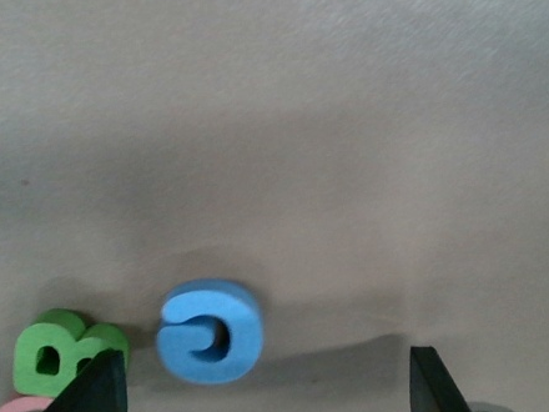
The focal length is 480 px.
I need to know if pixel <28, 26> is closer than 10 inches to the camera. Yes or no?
Yes.
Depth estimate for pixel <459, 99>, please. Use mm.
The depth of pixel <459, 99> is 134 millimeters.
